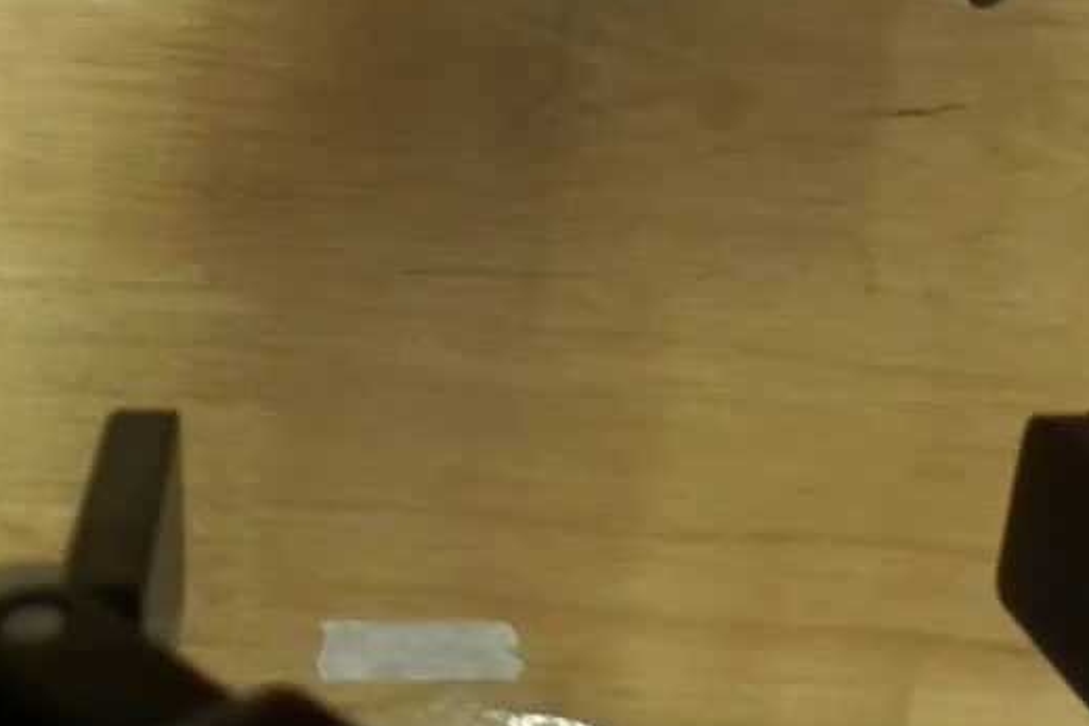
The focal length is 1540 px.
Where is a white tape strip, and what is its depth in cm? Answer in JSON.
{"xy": [420, 653], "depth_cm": 30.7}
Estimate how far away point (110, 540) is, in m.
0.128
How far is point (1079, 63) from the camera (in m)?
0.291
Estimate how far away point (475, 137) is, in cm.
28.4
